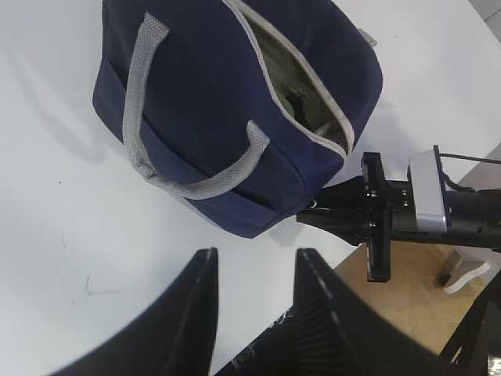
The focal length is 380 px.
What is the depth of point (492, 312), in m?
0.55
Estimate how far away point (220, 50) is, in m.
0.28
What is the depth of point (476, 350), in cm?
54.7
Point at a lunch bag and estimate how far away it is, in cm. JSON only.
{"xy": [212, 94], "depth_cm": 27.9}
